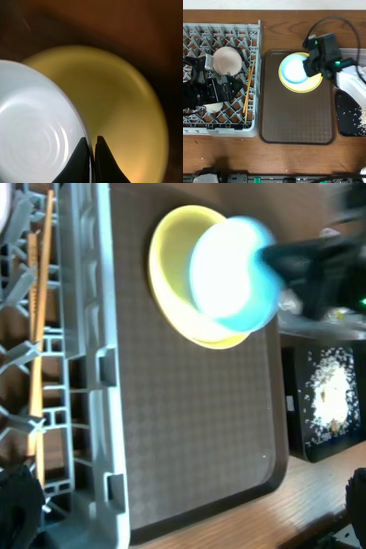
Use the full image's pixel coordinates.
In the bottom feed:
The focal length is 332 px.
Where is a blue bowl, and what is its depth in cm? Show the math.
Position in the image: (232, 275)
Edges: (223, 220), (244, 330)
Apparent size = sqrt((244 - 223)**2 + (330 - 220)**2) = 112 px
Actual size ~ 12.6 cm
Distance = focal length * actual size / apparent size = 332 * 12.6 / 112 = 37.4 cm
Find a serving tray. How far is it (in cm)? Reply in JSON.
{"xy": [189, 407], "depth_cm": 40.9}
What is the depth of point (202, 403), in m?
0.422
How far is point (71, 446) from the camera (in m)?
0.305
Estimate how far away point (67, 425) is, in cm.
30.6
